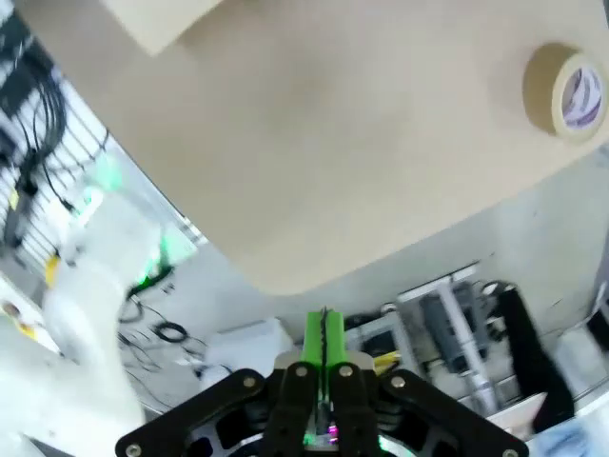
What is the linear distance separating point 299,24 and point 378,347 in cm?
187.0

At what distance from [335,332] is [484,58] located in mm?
326

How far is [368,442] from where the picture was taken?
0.07 metres

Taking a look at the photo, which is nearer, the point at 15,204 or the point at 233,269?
the point at 15,204

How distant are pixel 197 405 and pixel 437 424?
68 mm

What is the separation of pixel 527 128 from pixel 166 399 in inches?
120.83

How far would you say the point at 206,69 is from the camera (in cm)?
28.2

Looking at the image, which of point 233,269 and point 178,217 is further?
point 233,269

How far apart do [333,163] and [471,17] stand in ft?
0.71

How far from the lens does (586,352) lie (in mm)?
2217

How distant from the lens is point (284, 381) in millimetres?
98

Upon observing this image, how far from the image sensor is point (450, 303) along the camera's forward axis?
1723 millimetres

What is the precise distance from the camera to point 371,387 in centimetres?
9.9

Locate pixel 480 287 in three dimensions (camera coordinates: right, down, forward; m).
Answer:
(1.096, 0.306, 1.928)

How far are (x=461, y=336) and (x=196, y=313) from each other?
4.694ft

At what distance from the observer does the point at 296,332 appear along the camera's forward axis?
2.03 meters

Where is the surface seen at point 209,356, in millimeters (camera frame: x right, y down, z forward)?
(-568, 707, 1900)

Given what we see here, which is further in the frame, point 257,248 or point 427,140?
point 257,248

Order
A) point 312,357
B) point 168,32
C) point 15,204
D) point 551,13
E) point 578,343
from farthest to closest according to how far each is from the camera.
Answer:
point 578,343 → point 15,204 → point 551,13 → point 168,32 → point 312,357

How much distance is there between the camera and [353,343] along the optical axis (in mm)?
1864

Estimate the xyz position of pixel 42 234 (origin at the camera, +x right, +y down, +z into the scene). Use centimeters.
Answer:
(-53.3, -0.7, 54.6)

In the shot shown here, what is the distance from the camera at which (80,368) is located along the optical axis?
30.4 cm

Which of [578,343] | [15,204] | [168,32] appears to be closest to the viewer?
[168,32]
